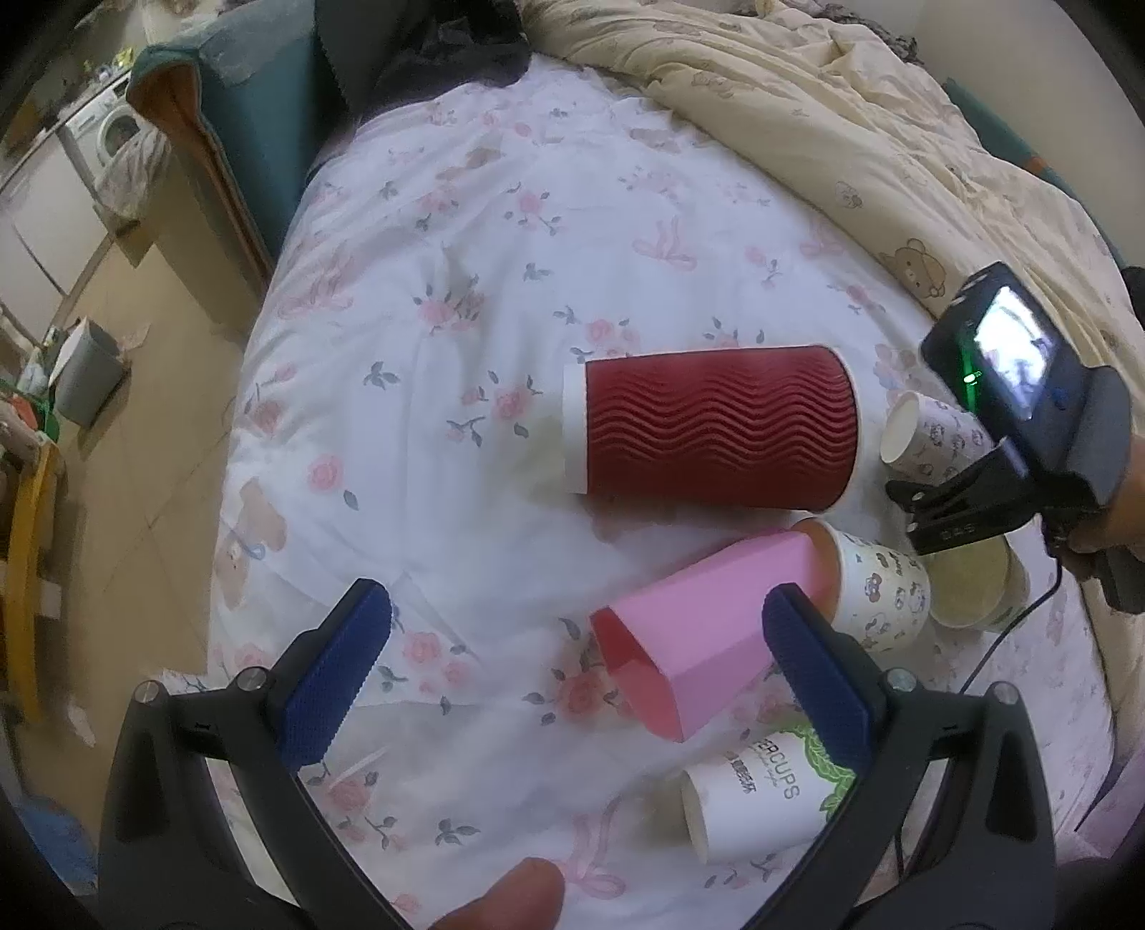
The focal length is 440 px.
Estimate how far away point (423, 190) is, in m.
0.280
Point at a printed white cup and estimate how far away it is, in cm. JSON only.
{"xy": [879, 594], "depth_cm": 15.0}
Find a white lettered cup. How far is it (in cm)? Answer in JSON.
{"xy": [758, 795], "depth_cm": 12.3}
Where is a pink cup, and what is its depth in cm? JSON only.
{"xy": [700, 630], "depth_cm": 14.1}
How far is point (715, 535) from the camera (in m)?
0.214
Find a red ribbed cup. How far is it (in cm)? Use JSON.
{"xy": [715, 430], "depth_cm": 16.8}
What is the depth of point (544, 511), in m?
0.211
